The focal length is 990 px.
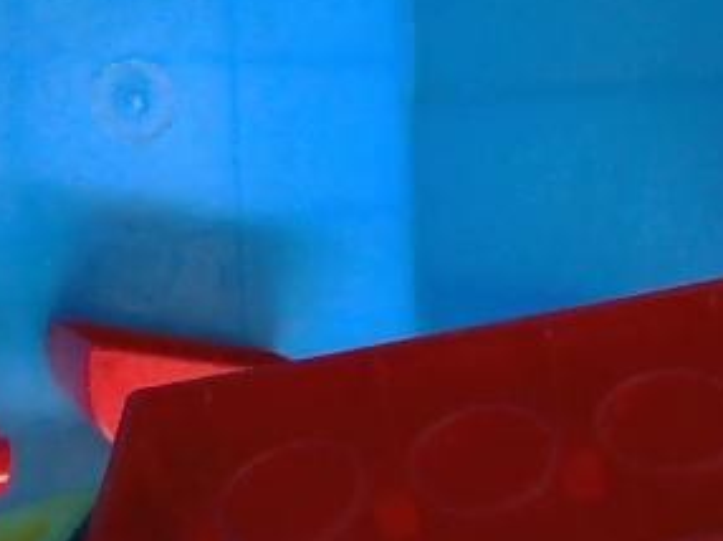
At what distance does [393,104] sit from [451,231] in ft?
0.109

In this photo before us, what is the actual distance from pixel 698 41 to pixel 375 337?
0.352ft

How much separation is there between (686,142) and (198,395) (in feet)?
0.316

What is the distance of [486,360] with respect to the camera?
0.295 feet

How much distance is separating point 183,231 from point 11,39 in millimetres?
49

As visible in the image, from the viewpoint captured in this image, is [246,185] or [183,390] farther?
[246,185]

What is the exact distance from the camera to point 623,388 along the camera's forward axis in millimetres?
83

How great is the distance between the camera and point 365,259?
227 millimetres

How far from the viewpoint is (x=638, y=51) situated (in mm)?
163

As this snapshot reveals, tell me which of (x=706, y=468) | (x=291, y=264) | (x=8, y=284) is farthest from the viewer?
(x=291, y=264)

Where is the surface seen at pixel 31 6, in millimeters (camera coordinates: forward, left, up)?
(189, 61, 49)

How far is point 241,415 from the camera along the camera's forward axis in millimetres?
92

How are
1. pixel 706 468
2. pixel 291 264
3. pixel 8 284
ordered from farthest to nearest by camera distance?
pixel 291 264, pixel 8 284, pixel 706 468

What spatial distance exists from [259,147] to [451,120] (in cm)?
4.2

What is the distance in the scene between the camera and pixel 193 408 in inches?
3.68

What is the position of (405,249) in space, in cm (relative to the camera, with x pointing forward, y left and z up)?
(23.0, -1.1, 0.5)

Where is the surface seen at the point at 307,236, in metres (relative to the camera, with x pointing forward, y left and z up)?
(0.220, 0.011, 0.008)

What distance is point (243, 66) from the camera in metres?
0.209

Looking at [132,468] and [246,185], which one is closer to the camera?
[132,468]

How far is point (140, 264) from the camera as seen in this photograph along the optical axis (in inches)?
8.02

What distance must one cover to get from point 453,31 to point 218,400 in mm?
137

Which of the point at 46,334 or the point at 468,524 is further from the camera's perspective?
the point at 46,334

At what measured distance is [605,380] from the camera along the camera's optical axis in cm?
8.6
